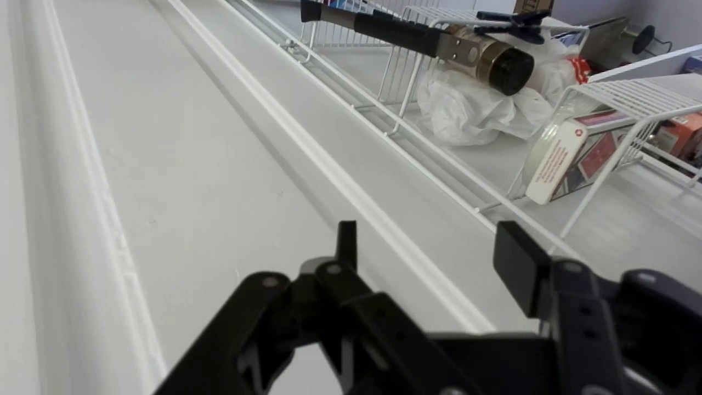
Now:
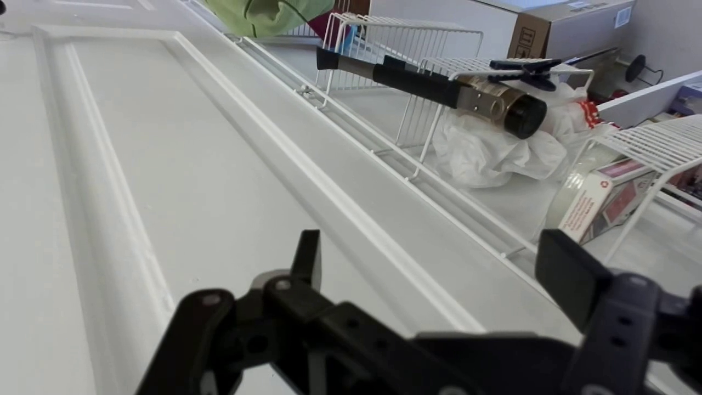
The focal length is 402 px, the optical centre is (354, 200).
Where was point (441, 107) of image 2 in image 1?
[422, 59]
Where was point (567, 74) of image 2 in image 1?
[560, 31]
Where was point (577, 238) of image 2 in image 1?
[548, 192]
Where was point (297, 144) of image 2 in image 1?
[275, 97]
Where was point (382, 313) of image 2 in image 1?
hidden
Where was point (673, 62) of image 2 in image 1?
[683, 34]
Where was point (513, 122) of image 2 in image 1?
[498, 77]
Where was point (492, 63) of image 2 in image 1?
[479, 14]
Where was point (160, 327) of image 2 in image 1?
[110, 266]
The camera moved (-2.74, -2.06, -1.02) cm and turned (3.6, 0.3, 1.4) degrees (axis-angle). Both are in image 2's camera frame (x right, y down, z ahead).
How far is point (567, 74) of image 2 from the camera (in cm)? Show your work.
In image 1: (560, 31)
Lens distortion: small
Without the rotation = (560, 31) rotated by (-3.6, -0.3, -1.4) degrees = (549, 56)
Disparity in x = 549 - 567 = -18 px
Pixels from centre = 549 - 354 = 195 px
Depth = (focal length · move right - pixels from centre · move ahead) / disparity = (402 · (-2.74) - 195 · (-1.02)) / (-18) = (-1101.48 - (-198.9)) / (-18) = -902.58 / (-18) = 50.1 cm
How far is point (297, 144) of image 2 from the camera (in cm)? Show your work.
In image 1: (275, 97)
Lens distortion: small
Without the rotation = (275, 97) rotated by (-3.6, -0.3, -1.4) degrees = (272, 125)
Disparity in x = 272 - 297 = -25 px
Pixels from centre = 272 - 354 = -82 px
Depth = (focal length · move right - pixels from centre · move ahead) / disparity = (402 · (-2.74) - (-82) · (-1.02)) / (-25) = (-1101.48 - 83.64) / (-25) = -1185.12 / (-25) = 47.4 cm
